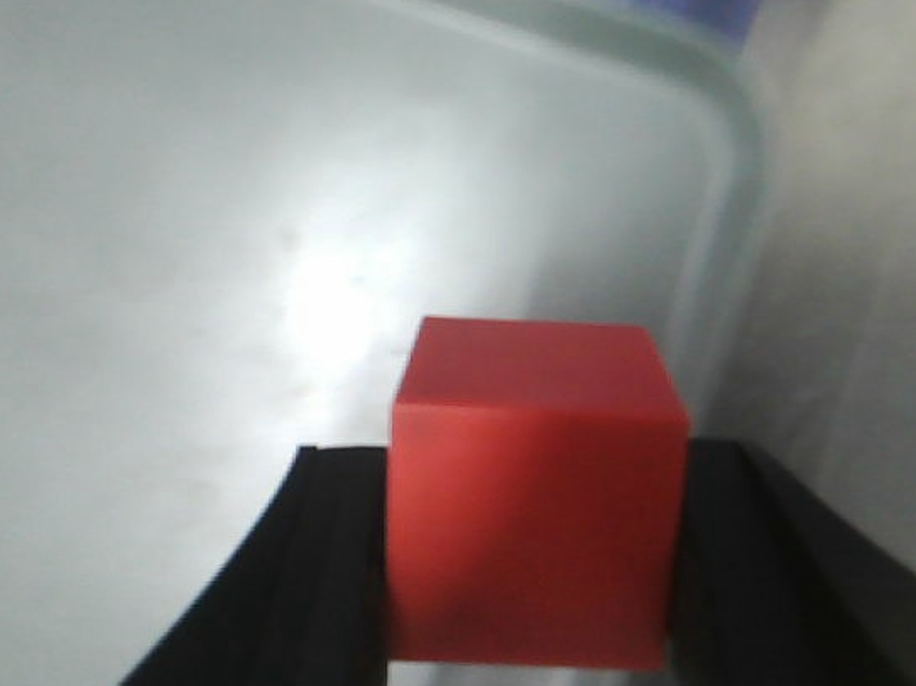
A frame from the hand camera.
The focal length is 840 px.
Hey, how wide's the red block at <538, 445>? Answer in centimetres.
About 3.2 cm.
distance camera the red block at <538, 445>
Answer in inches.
The red block at <538, 445> sits about 3.6 in away.
